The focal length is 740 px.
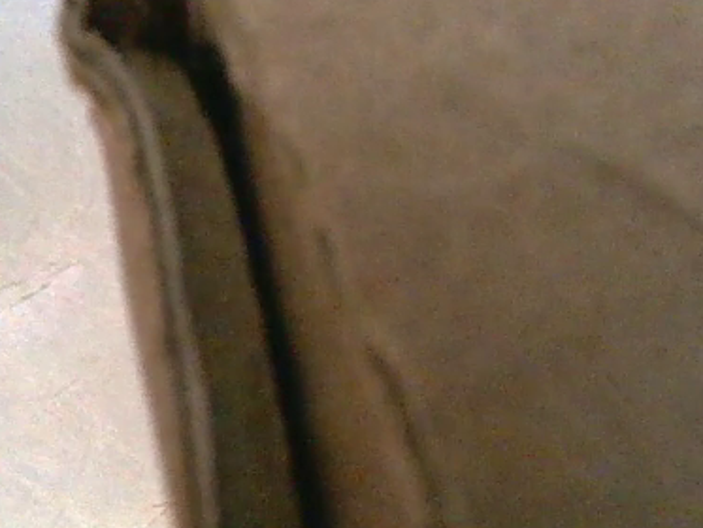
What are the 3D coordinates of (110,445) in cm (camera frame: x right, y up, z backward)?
(-6.8, -5.1, -20.1)

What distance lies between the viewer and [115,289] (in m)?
0.20

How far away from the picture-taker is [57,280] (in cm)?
18.5

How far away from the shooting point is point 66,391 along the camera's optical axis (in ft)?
0.62

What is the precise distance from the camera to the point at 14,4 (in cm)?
17.0

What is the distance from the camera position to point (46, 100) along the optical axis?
17.8cm

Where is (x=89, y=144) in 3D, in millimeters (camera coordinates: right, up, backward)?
(-68, 31, -188)

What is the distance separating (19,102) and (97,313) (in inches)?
2.29

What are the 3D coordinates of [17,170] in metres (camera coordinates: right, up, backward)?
(-0.082, 0.023, -0.175)

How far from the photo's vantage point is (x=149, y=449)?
0.21m

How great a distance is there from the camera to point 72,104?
18.3 centimetres

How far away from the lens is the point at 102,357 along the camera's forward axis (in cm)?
19.7

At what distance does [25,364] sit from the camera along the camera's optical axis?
181 millimetres

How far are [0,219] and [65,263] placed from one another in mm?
20
